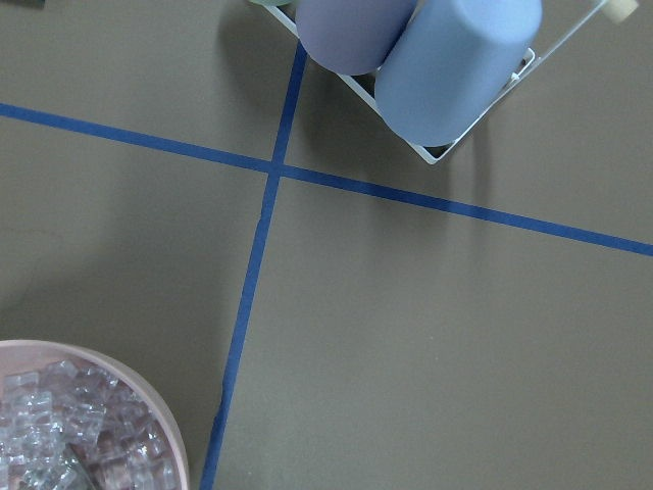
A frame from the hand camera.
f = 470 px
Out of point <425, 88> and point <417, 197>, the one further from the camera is point <417, 197>.
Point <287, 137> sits 39.7 cm from the camera.
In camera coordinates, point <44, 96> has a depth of 38.4 cm.
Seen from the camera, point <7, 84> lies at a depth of 38.3 cm.
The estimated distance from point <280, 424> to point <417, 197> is 21.9 cm.
